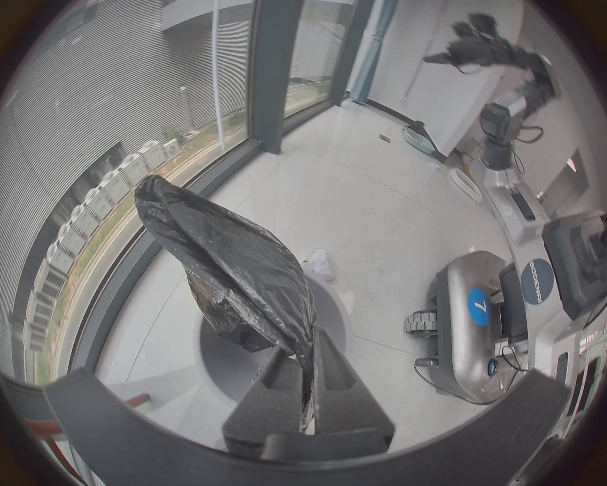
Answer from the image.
Question: Could you estimate how far the spot at pixel (354, 311) is from the camera? Reply in plain English.
Answer: Depth: 19.0 in.

Question: Which has the larger distance to the camera, the spot at pixel (383, 281) or the spot at pixel (388, 190)? Reply in plain English.
Answer: The spot at pixel (388, 190) is the more distant one.

Question: Depth order question: does the spot at pixel (251, 104) come after the spot at pixel (325, 121) going away from the camera? Yes or no?
Answer: no

Question: At what distance from the camera does the spot at pixel (349, 224) appear? Reply in plain English.
Answer: I'd say 25.7 in.

